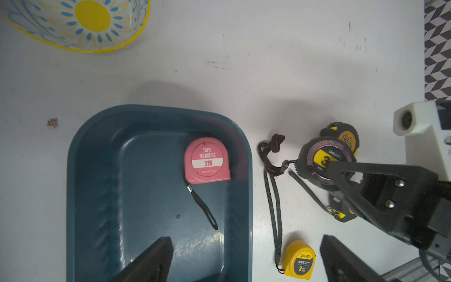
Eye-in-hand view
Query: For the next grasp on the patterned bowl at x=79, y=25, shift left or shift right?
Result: Left.
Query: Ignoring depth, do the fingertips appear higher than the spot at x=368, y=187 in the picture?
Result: No.
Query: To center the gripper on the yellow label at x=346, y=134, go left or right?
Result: Right.
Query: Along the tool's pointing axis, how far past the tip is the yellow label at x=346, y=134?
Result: About 21.5 cm.
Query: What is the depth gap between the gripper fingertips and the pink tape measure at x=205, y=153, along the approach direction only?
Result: About 12.4 cm.
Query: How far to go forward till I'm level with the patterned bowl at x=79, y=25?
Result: About 14.7 cm.
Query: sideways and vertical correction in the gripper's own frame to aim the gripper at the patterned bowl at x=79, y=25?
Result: 17.1 cm left, then 12.2 cm up.
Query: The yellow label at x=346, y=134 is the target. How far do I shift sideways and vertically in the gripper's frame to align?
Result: 20.8 cm right, then 2.3 cm down.
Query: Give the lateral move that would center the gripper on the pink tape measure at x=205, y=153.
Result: 4.0 cm left.
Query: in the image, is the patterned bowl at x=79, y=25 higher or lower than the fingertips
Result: Higher.
